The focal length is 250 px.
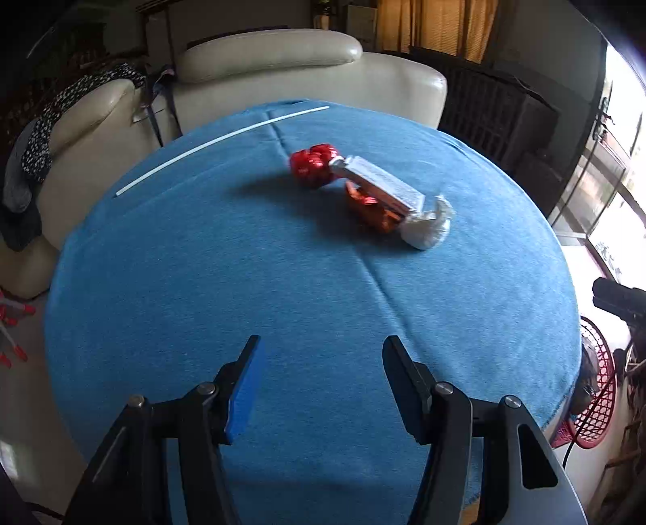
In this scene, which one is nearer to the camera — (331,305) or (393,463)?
(393,463)

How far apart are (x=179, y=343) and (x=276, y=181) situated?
24.6 centimetres

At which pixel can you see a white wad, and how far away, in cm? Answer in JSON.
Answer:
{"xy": [425, 230], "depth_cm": 22.9}

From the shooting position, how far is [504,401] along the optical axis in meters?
0.062

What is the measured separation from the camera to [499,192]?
35.0 centimetres

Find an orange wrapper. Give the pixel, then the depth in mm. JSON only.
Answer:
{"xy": [370, 210], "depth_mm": 251}

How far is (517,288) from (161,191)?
52.1 centimetres

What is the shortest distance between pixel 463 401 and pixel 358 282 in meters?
0.164

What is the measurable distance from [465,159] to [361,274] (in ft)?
1.341

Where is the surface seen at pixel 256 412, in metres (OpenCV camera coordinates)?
(-0.047, 0.097, 0.154)

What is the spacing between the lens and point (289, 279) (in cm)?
22.6

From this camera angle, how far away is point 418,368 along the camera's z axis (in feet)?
0.289

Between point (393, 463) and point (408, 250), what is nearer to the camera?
point (393, 463)

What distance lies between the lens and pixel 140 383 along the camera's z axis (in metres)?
0.155

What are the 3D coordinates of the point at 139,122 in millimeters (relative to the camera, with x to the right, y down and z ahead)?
(-526, -444, 456)

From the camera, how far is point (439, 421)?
0.061m

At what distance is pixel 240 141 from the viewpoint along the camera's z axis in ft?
1.393

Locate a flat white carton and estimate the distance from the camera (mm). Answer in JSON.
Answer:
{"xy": [377, 186], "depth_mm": 264}

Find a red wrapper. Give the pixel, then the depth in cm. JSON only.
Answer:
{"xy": [313, 163], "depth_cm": 27.8}

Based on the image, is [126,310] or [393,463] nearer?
[393,463]

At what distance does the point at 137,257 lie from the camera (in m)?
0.239
